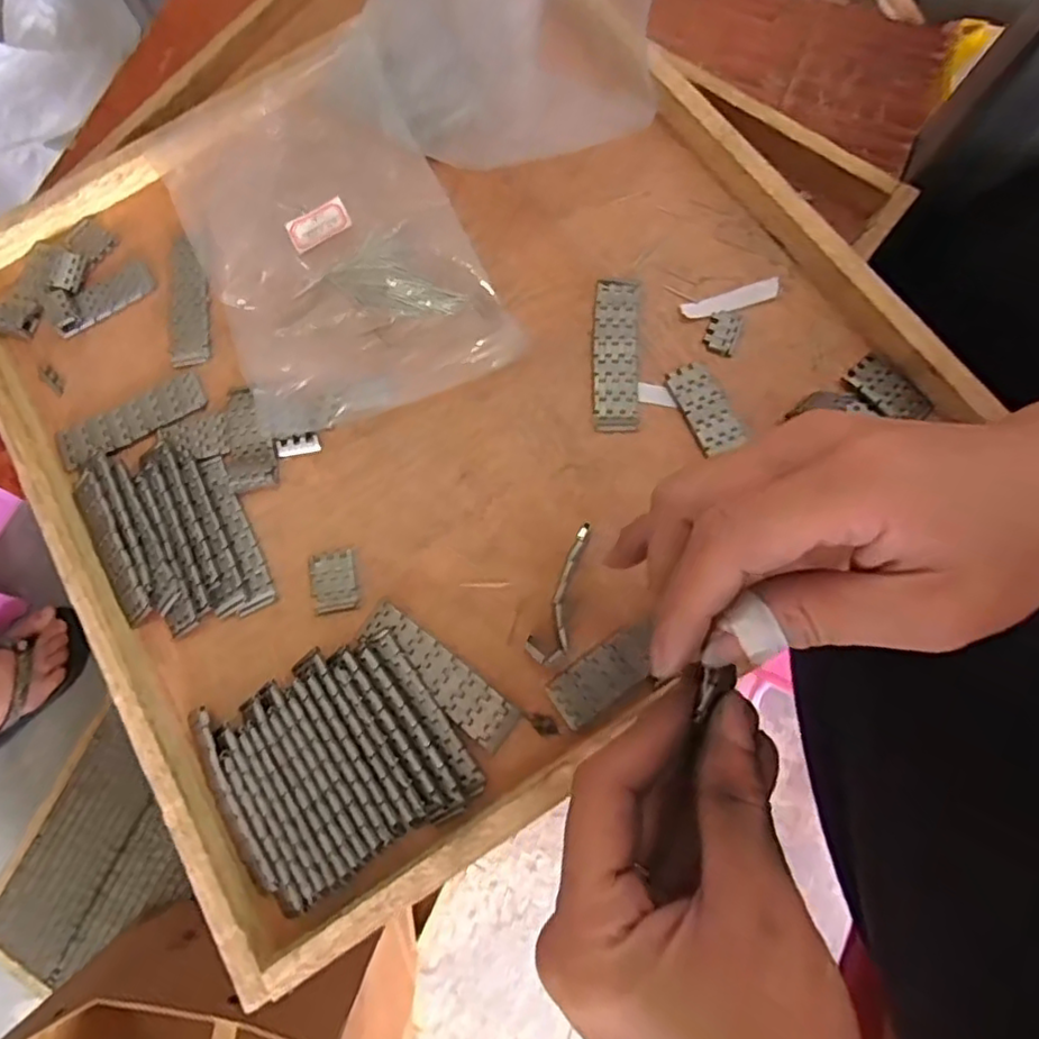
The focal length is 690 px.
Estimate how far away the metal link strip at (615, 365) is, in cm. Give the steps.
Edges: (615, 279), (613, 433)
Physical span ≈ 7.7 cm
Span in the image = √((615 − 613)² + (433 − 279)²) = 154 px
Distance = focal length × physical span / span in the image = 690 × 7.7 / 154 = 34.5 cm
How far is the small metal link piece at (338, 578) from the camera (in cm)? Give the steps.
Edges: (330, 551), (339, 612)
Physical span ≈ 2.9 cm
Span in the image = √((339 − 330)² + (612 − 551)²) = 62 px
Distance = focal length × physical span / span in the image = 690 × 2.9 / 62 = 32.3 cm
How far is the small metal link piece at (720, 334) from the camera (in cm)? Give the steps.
Edges: (732, 311), (717, 356)
Physical span ≈ 2.3 cm
Span in the image = √((732 − 717)² + (356 − 311)²) = 47 px
Distance = focal length × physical span / span in the image = 690 × 2.3 / 47 = 33.8 cm
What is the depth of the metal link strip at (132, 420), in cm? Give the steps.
Edges: (60, 455), (202, 385)
Physical span ≈ 8.3 cm
Span in the image = √((202 − 60)² + (455 − 385)²) = 158 px
Distance = focal length × physical span / span in the image = 690 × 8.3 / 158 = 36.2 cm
